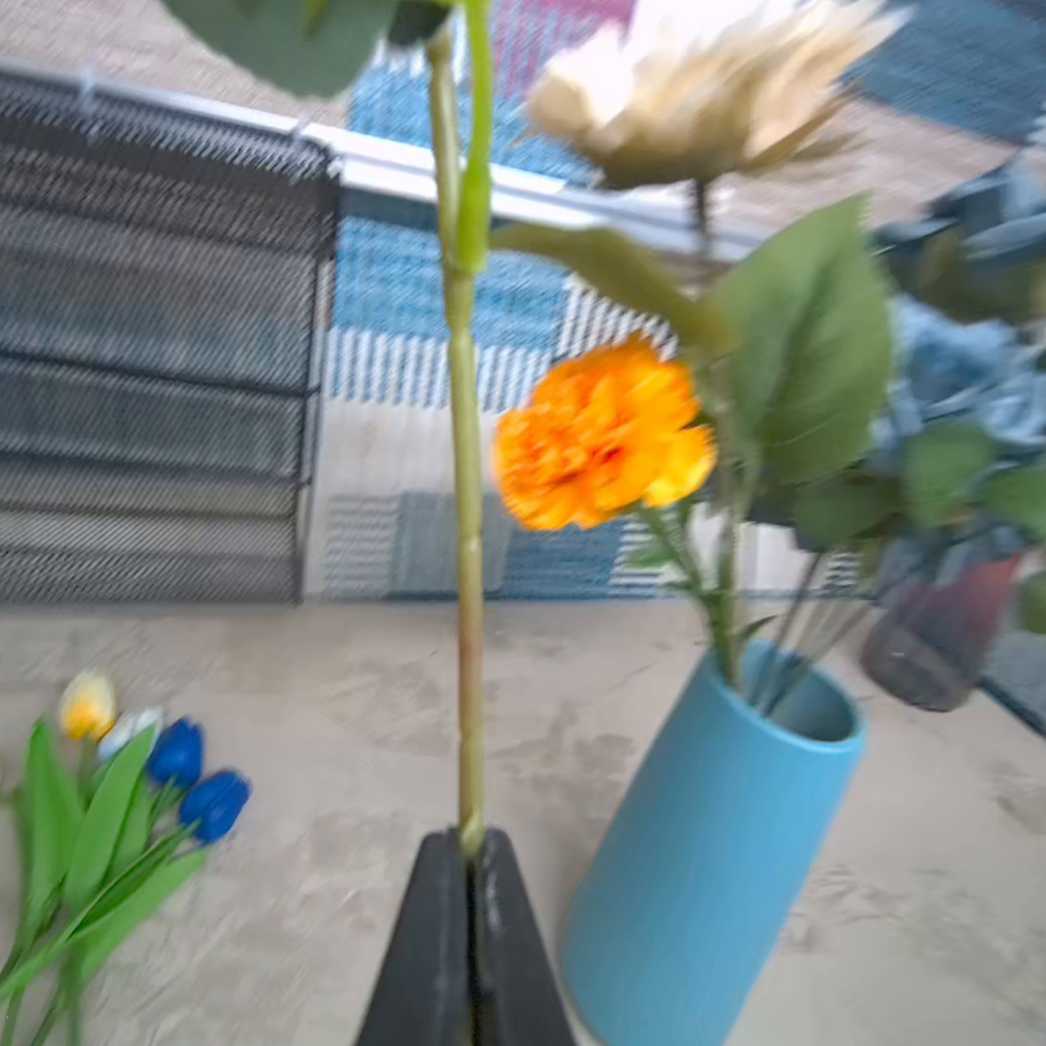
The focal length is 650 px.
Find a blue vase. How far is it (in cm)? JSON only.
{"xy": [690, 889], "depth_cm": 30.4}
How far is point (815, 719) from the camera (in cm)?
31.6
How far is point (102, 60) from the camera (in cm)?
44.2
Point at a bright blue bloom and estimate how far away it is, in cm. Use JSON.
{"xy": [211, 808], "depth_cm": 40.9}
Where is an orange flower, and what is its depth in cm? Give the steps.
Pixel: (600, 447)
Opposite edges: (497, 475), (698, 403)
Apparent size = √((698 - 497)² + (475 - 403)²) = 214 px
True size ≈ 7.2 cm
Depth = focal length × true size / apparent size = 650 × 7.2 / 214 = 21.9 cm
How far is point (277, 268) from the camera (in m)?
0.532
